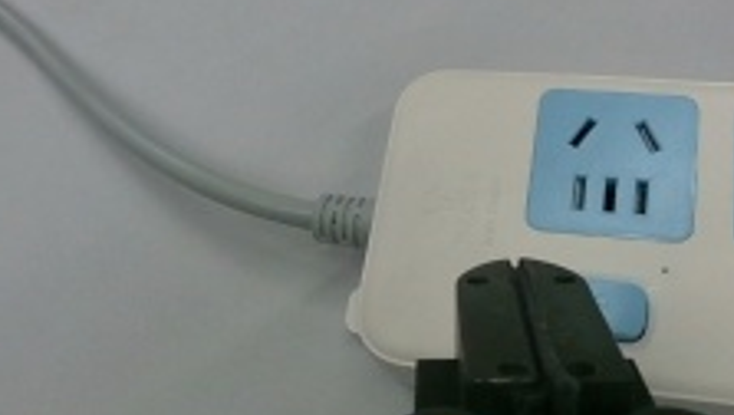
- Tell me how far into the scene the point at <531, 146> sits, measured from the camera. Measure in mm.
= 155
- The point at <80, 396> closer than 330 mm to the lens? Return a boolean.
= True
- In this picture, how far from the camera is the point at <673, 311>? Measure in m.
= 0.133
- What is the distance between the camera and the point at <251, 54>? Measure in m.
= 0.226
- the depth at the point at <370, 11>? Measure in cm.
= 22.1
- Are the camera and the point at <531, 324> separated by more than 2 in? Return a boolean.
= True
